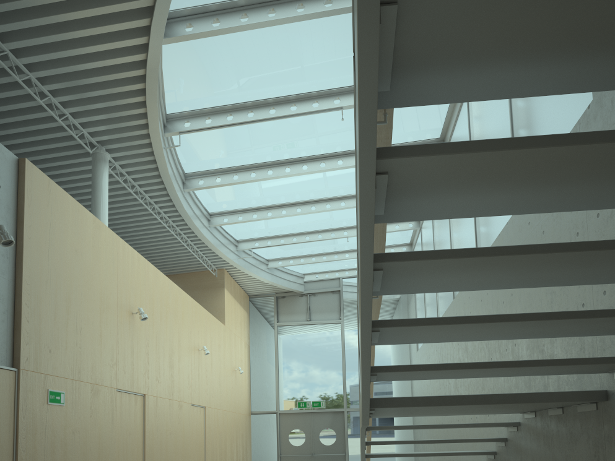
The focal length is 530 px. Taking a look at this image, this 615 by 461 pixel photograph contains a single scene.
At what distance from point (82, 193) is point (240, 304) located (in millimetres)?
6491

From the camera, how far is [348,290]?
51.8 ft

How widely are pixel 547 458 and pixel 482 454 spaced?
1656 millimetres

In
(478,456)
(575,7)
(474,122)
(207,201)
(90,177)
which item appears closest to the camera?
(575,7)

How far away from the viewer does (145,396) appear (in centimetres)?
744

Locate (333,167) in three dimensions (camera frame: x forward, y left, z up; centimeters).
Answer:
(958, -44, 100)

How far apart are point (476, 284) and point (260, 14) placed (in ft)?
16.0

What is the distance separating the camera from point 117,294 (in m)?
7.06

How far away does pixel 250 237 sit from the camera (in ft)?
42.1

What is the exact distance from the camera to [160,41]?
6.01m

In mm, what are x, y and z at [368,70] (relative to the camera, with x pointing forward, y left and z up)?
(1432, -148, 367)

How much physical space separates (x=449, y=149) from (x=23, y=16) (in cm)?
524

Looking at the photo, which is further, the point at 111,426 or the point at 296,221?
the point at 296,221

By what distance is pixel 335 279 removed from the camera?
15.9 m

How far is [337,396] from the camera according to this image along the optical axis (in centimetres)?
1462

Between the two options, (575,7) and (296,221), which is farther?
(296,221)

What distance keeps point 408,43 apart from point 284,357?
1430cm

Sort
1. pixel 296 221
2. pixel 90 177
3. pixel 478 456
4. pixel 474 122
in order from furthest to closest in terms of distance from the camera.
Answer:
pixel 296 221, pixel 90 177, pixel 474 122, pixel 478 456

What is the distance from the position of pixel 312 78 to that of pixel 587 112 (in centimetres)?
441

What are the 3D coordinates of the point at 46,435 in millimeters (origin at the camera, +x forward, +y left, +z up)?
(4926, 2617, -1988)

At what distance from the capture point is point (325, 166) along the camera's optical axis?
9.60 metres

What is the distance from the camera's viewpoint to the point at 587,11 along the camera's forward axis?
1446 mm
